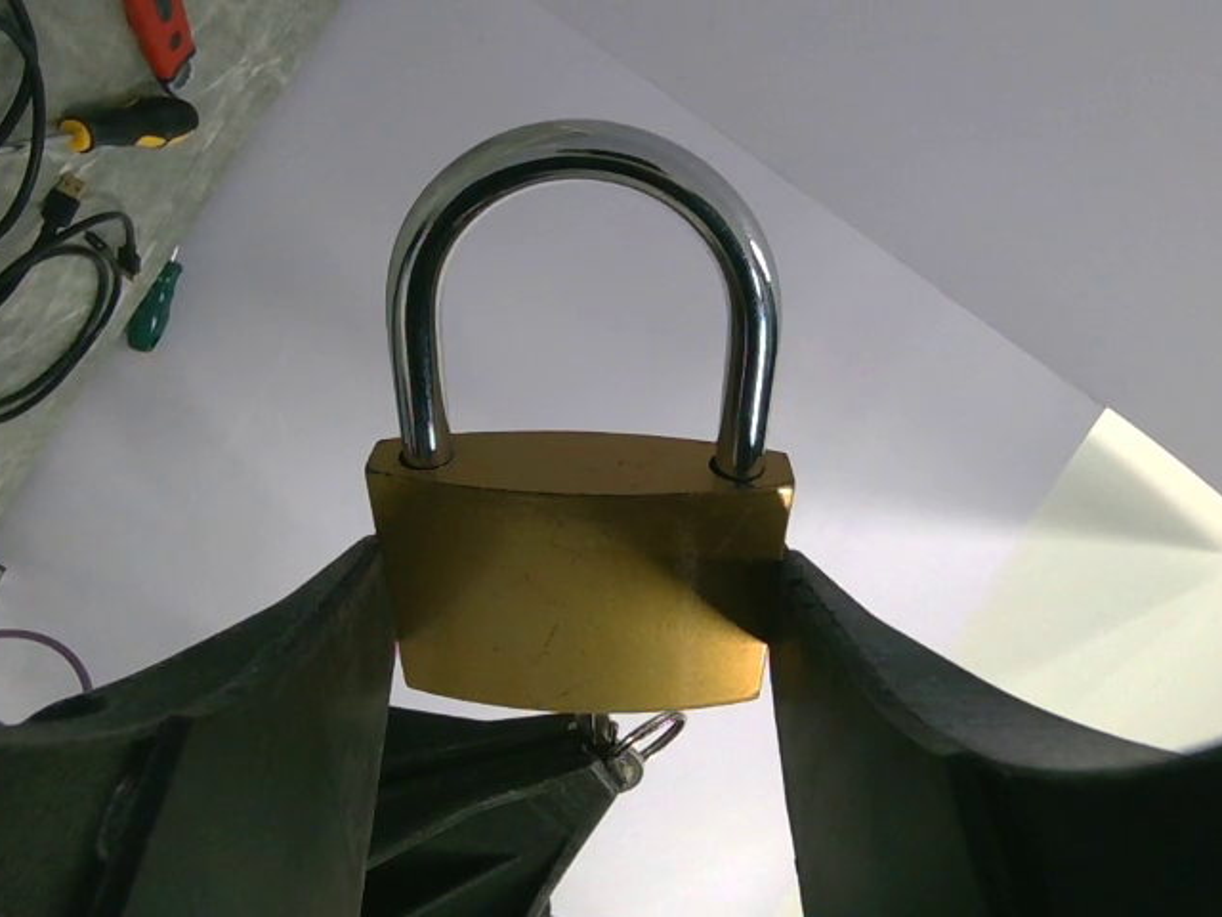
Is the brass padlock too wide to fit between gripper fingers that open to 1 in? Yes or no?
Yes.
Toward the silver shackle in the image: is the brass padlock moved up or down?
Up.
